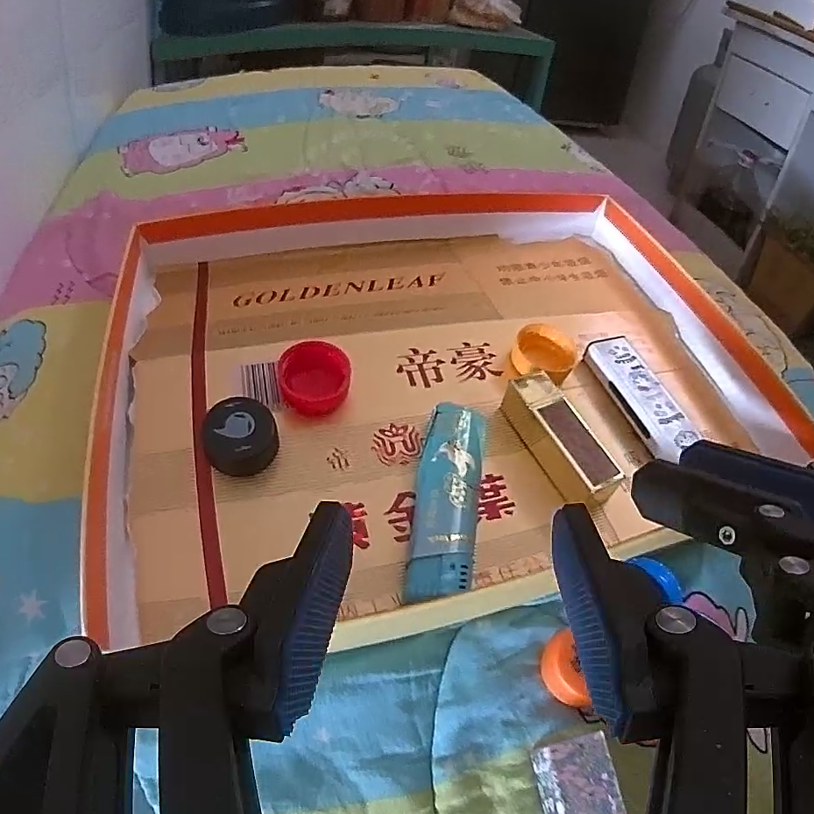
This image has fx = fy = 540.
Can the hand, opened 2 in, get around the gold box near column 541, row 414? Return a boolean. true
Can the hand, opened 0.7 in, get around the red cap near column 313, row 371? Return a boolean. false
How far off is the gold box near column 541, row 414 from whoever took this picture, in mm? I'd say 214 mm.
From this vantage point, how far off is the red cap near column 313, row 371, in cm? Looks like 22.4 cm.
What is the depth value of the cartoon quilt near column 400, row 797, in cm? I'd estimate 12.4 cm.
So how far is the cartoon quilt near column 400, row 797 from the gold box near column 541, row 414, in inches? It's about 5.9 in.
